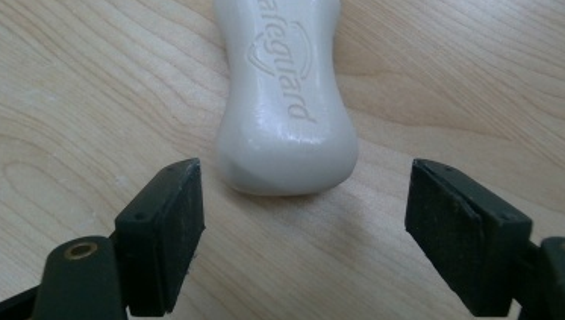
**Question:** Could you estimate how far pixel [209, 278] is from the camera? (Unit: mm) Answer in a sentence.
**Answer:** Measured from the camera, pixel [209, 278] is 123 mm away.

**Question:** what is distance of the soap bar to the camera
(Unit: mm) Answer in a sentence.
**Answer:** The soap bar has a depth from the camera of 110 mm.

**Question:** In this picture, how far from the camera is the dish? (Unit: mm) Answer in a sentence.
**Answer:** I don't see any dish in this image.

**Question:** How far is pixel [367, 161] from me, looking through this camera? (Unit: mm) Answer in a sentence.
**Answer:** The range from the camera to pixel [367, 161] is 137 mm.

